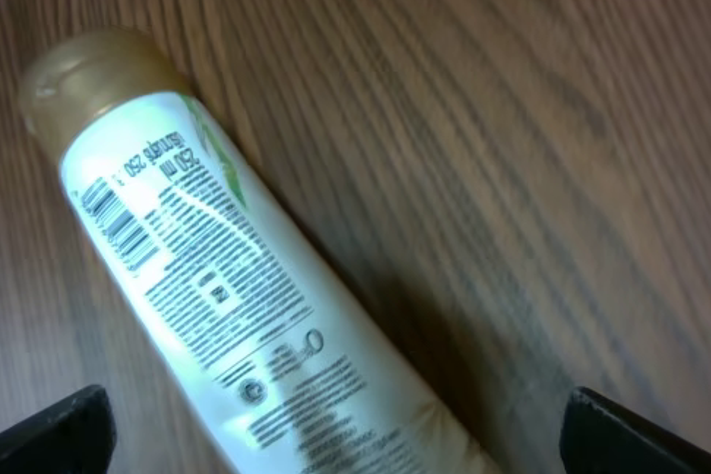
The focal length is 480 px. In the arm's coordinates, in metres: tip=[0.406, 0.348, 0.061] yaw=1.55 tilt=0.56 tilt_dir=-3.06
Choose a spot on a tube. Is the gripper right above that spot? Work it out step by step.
Tube: pixel (334, 430)
Where the gripper would land: (342, 385)
Gap right in the image ≈ -0.003 m
Gap up in the image ≈ -0.012 m
Image right, in the arm's axes = (cos(yaw), sin(yaw)) = (cos(1.55), sin(1.55)) = (0.021, 1.000)
Image up, in the arm's axes = (-sin(yaw), cos(yaw)) = (-1.000, 0.021)
Move = gap right * image right + gap up * image up = -0.003 * (0.021, 1.000) + (-0.012) * (-1.000, 0.021) = (0.012, -0.003) m
Goal = tip + move = (0.406, 0.348) + (0.012, -0.003) = (0.418, 0.345) m
Distance to move = sqrt(0.012^2 + (-0.003)^2) = 0.012 m
Lined up (within 0.02 m)? 0.012 < 0.02, so yes
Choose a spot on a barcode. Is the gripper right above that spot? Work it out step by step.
Barcode: pixel (126, 234)
Where the gripper would land: (342, 385)
Gap right in the image ≈ -0.060 m
Gap up in the image ≈ 0.040 m
Image right, in the arm's axes = (cos(yaw), sin(yaw)) = (cos(1.55), sin(1.55)) = (0.021, 1.000)
Image up, in the arm's axes = (-sin(yaw), cos(yaw)) = (-1.000, 0.021)
Move = gap right * image right + gap up * image up = -0.060 * (0.021, 1.000) + 0.040 * (-1.000, 0.021) = (-0.041, -0.059) m
Goal = tip + move = (0.406, 0.348) + (-0.041, -0.059) = (0.365, 0.289) m
Distance to move = sqrt((-0.041)^2 + (-0.059)^2) = 0.072 m
Lined up (within 0.02 m)? 0.072 >= 0.02, so no
